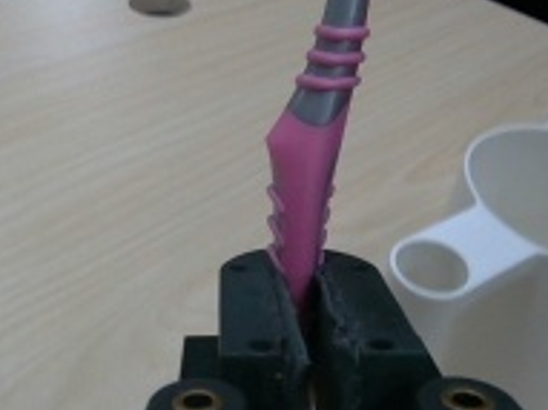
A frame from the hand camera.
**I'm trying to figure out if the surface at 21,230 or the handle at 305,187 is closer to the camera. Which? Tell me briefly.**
Looks like the handle at 305,187.

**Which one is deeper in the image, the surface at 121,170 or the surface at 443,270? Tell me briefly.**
The surface at 121,170 is the farther one.

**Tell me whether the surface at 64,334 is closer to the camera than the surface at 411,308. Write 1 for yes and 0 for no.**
0

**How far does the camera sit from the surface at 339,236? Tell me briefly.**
Close to 31.7 cm.

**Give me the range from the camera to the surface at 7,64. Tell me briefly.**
Roughly 40.6 cm.

